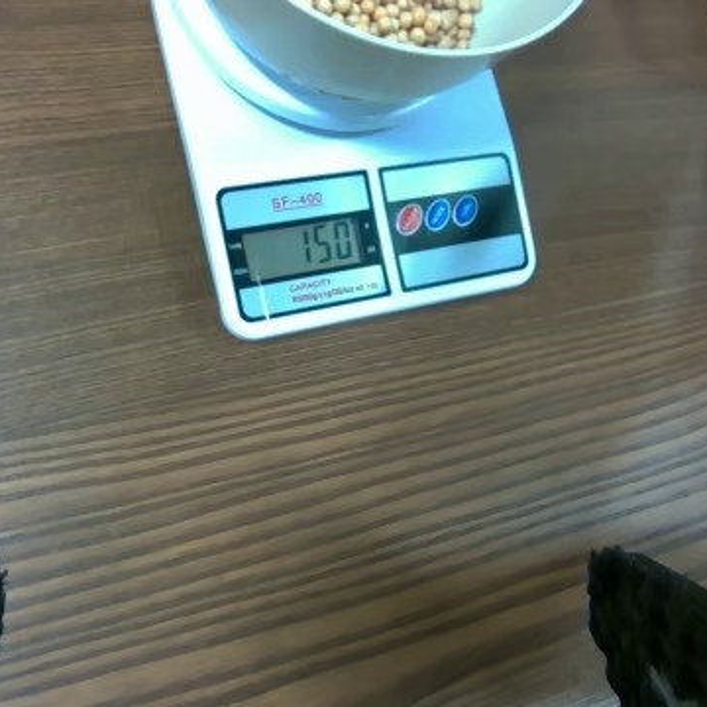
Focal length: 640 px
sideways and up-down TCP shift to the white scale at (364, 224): 2.2 centimetres right and 0.2 centimetres up
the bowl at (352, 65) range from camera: 21.0 centimetres
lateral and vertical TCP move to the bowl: 1.3 centimetres right and 6.6 centimetres up
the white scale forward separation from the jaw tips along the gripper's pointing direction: 20.1 centimetres
